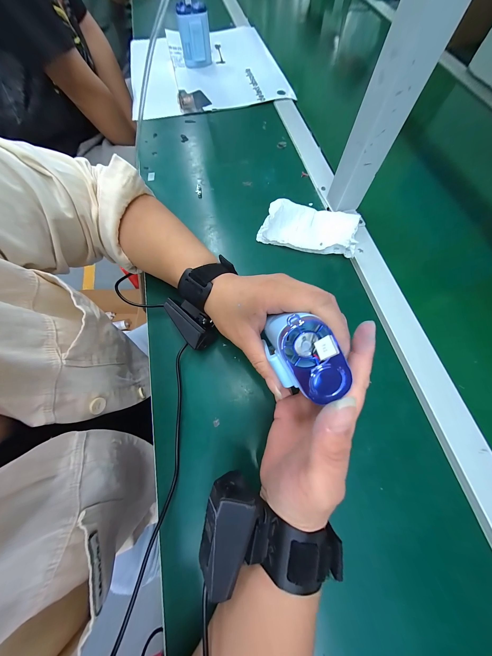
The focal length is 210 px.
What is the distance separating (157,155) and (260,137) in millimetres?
203

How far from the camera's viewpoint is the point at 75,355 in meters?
0.180

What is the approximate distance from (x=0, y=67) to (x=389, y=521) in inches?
38.65

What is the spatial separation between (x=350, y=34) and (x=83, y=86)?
119.3 centimetres

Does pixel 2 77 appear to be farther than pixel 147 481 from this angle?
Yes

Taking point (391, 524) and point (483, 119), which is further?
point (483, 119)

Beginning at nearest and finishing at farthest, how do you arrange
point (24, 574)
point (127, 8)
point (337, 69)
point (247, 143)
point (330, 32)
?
point (24, 574), point (247, 143), point (127, 8), point (330, 32), point (337, 69)

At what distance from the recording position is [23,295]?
0.172 meters

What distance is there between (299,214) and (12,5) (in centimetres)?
60.6

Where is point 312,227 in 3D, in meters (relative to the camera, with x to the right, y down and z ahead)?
(0.101, -0.154, 0.317)

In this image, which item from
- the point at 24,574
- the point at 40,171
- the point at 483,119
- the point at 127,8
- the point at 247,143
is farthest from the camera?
the point at 127,8

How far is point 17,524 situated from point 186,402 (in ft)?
0.441

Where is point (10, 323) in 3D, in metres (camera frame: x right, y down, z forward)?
(-0.174, -0.003, 0.153)

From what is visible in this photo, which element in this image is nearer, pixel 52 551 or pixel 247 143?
pixel 52 551

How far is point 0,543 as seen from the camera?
11.4 cm

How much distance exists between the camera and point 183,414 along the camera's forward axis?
231 millimetres

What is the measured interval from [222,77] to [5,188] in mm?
610

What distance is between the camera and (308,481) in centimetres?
11.9

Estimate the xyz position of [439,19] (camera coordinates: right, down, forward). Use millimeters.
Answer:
(154, -246, 165)

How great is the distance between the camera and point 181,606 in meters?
0.170

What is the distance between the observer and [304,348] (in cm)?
14.0

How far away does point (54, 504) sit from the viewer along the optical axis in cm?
14.1

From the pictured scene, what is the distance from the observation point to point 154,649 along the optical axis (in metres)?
0.243
